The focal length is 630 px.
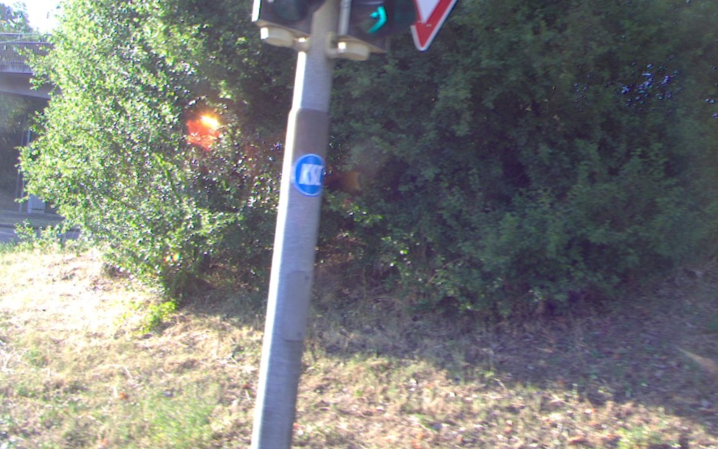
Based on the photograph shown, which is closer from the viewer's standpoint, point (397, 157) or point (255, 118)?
point (397, 157)

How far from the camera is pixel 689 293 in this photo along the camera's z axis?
17.8ft

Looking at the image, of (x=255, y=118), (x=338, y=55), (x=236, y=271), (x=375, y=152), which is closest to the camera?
(x=338, y=55)

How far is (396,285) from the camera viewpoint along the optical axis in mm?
6294

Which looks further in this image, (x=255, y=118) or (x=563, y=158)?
(x=255, y=118)

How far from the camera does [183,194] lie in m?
6.78

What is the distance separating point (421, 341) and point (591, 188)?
196 cm

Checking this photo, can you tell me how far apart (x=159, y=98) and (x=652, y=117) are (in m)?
4.95

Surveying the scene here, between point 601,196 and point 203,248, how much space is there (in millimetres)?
3944

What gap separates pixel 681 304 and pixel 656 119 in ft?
5.42

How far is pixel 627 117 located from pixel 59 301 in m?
6.95

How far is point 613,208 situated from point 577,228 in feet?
1.12

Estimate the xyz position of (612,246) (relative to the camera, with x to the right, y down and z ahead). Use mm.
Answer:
(2099, 173, 4985)

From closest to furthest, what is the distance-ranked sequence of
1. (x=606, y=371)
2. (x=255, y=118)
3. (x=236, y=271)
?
(x=606, y=371), (x=255, y=118), (x=236, y=271)

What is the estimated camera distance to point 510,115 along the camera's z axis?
20.1 ft

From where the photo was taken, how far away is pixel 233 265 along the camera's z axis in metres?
7.47

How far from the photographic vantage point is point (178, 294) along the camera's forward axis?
753 centimetres

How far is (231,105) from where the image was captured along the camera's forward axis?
6.24m

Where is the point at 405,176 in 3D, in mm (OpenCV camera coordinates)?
(466, -449, 6143)

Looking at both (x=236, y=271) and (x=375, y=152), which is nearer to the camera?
(x=375, y=152)

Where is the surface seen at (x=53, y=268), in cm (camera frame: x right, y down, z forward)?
(-528, 75, 1174)

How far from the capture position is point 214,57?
19.2ft

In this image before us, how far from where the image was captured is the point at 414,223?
19.4 feet
